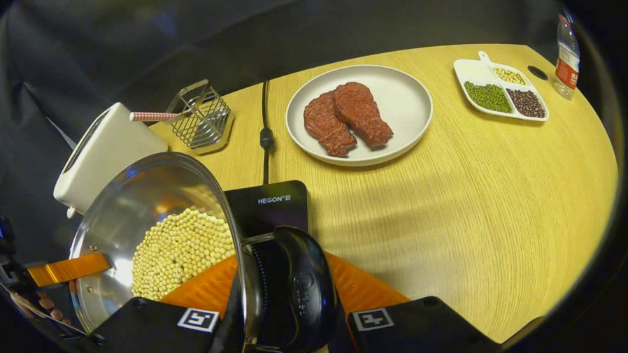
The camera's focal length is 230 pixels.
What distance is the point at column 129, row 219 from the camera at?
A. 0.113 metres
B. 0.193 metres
B
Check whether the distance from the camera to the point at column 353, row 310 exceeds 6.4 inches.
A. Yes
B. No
B
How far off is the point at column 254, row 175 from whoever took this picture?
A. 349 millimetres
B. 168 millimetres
A
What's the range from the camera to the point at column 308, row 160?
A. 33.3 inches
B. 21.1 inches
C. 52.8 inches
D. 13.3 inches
D
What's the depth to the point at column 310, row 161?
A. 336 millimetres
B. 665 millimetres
A
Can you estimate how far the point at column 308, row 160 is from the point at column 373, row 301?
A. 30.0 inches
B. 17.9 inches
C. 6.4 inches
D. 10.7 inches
D
